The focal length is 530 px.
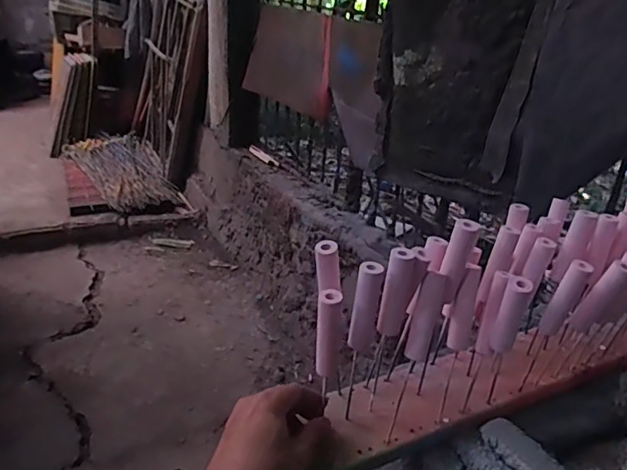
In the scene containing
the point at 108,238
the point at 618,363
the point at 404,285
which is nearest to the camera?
the point at 404,285

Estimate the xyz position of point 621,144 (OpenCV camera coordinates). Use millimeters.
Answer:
(500, -147, 853)

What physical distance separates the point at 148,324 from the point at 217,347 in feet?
1.087

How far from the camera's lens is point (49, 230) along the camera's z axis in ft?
8.561

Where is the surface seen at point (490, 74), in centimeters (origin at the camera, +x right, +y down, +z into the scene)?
(40.3, -36.5, 120.0)

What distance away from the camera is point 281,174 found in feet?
7.492

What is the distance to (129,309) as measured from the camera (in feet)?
6.915

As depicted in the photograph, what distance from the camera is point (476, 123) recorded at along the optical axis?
1.260 meters

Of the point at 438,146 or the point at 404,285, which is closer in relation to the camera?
the point at 404,285

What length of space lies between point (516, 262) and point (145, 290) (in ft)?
6.464

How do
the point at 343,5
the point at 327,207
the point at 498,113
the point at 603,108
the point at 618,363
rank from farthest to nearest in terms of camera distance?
the point at 327,207 > the point at 343,5 > the point at 498,113 > the point at 603,108 > the point at 618,363

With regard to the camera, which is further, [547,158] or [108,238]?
[108,238]

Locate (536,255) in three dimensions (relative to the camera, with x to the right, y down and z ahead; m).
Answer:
(0.217, 0.020, 0.513)

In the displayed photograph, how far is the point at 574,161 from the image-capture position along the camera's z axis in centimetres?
92.8

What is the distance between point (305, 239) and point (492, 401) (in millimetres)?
1485

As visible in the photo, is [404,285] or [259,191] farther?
[259,191]

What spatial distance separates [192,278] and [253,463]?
6.747 feet

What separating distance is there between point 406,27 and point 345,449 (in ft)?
3.861

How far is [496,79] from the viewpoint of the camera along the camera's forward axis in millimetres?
1181

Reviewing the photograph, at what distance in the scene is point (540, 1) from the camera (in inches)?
38.26

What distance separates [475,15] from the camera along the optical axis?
116.5 cm

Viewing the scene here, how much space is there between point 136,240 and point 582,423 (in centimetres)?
240.2

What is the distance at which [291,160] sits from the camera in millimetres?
2361
